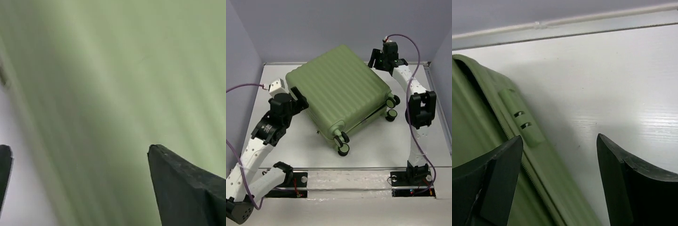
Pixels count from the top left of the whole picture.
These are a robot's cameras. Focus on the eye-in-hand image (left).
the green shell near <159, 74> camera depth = 8in
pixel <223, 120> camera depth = 9in
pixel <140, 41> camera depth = 8in
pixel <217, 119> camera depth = 9in
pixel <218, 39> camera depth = 10in
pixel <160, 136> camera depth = 8in
